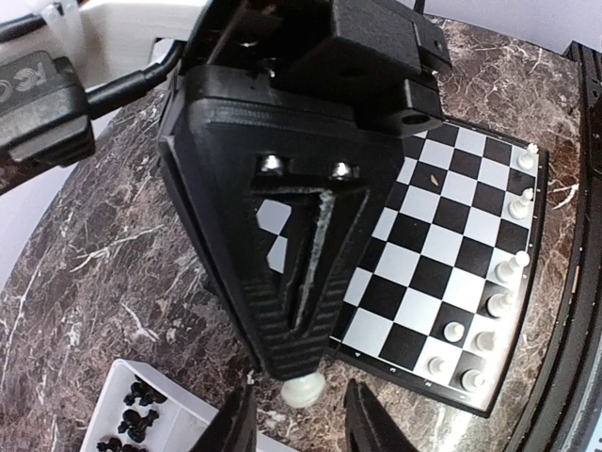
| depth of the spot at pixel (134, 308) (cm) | 33 |
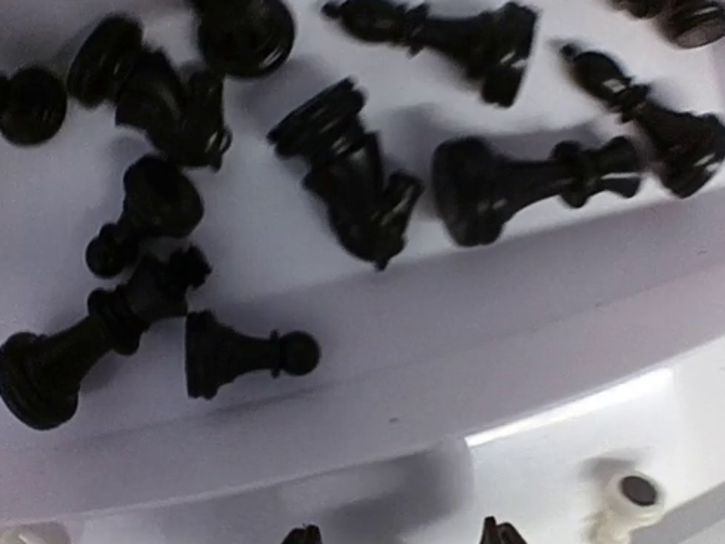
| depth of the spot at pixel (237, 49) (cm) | 8 |
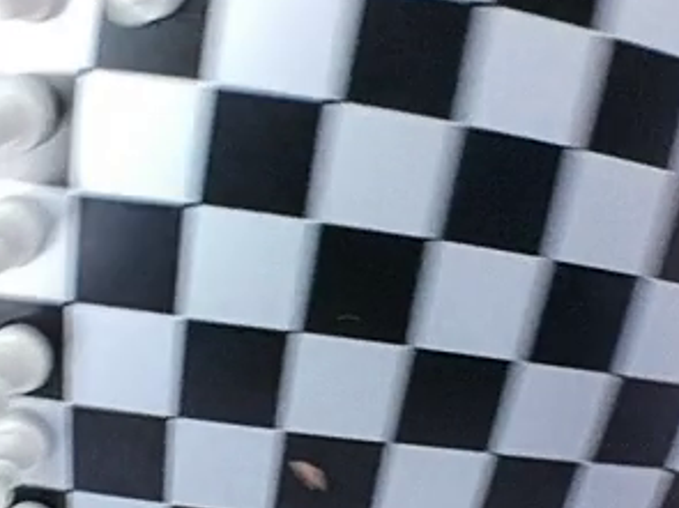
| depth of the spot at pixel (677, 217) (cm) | 21 |
